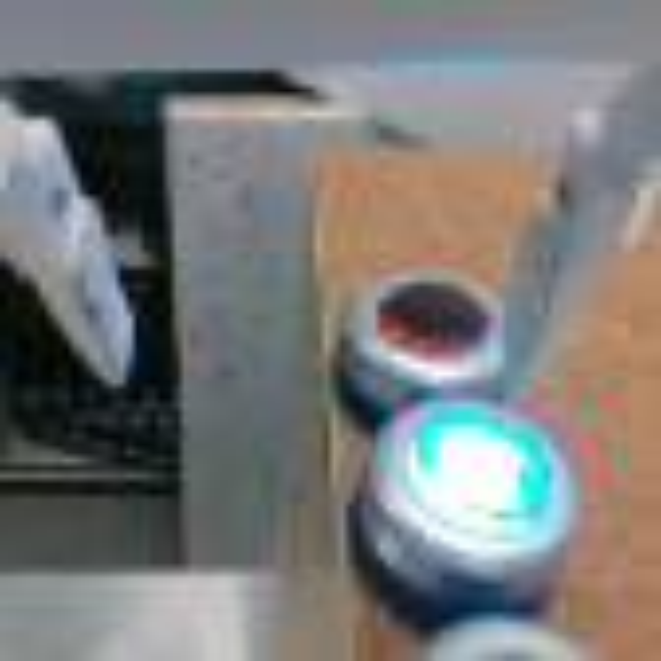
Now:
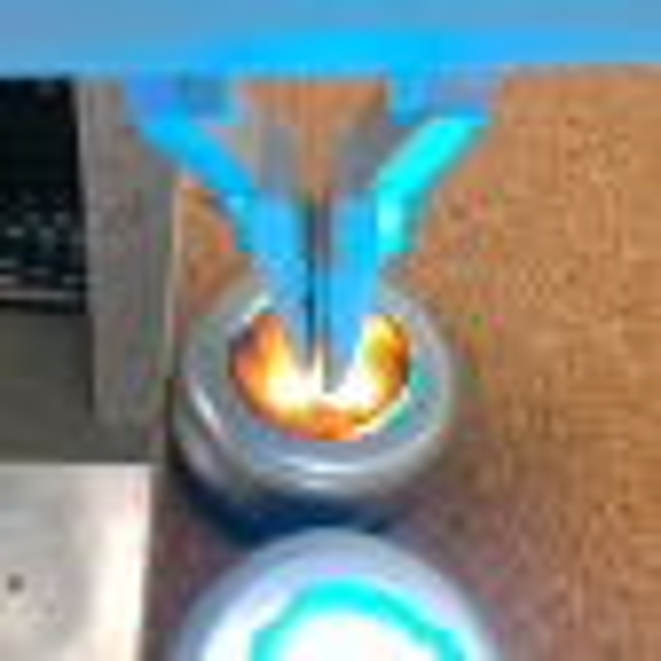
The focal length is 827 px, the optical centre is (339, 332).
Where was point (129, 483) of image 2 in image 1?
[247, 584]
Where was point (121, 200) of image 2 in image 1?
[212, 372]
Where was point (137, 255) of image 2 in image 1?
[225, 422]
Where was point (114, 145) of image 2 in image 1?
[207, 323]
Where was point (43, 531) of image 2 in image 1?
[176, 626]
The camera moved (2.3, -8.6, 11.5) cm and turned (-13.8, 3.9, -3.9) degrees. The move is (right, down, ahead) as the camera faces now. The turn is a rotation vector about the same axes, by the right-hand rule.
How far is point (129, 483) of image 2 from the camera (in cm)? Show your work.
In image 1: (247, 584)
Lens distortion: small
With the camera's turn undone = (247, 584) rotated by (13.8, -3.9, 3.9) degrees = (184, 371)
Parallax in y = 371 - 483 = -112 px
Pixels from centre = 371 - 332 = 39 px
Depth = (focal length × move down - pixels from centre × move ahead) / parallax = (827 × (-8.6) - 39 × 11.5) / (-112) = (-7112.2 - 448.5) / (-112) = -7560.7 / (-112) = 67.5 cm
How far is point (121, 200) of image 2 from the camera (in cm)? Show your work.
In image 1: (212, 372)
Lens distortion: small
With the camera's turn undone = (212, 372) rotated by (13.8, -3.9, 3.9) degrees = (155, 159)
Parallax in y = 159 - 200 = -41 px
Pixels from centre = 159 - 332 = -173 px
Depth = (focal length × move down - pixels from centre × move ahead) / parallax = (827 × (-8.6) - (-173) × 11.5) / (-41) = (-7112.2 - (-1989.5)) / (-41) = -5122.7 / (-41) = 124.9 cm
